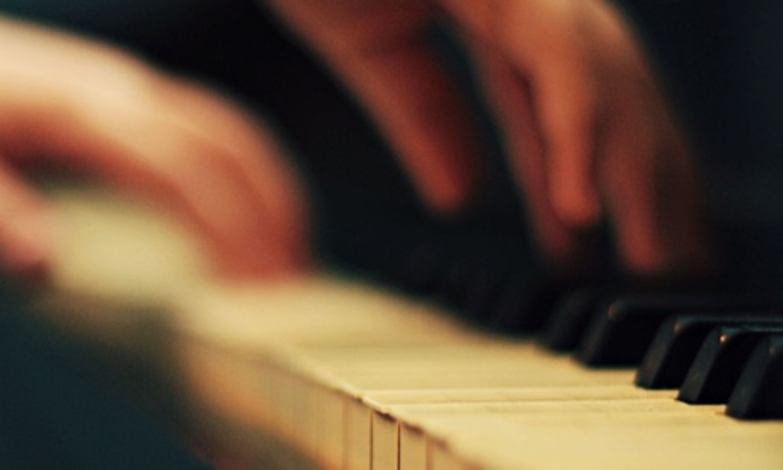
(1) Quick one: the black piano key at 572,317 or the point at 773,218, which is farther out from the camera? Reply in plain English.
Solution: The point at 773,218.
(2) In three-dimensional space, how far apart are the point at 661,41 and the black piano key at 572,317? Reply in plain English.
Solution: ~18.2cm
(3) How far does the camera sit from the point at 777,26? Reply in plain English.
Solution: Around 50.1cm.
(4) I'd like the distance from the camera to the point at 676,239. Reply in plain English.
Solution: I'd estimate 42.7cm.
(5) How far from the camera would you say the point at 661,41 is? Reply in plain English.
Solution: Roughly 56.7cm from the viewpoint.
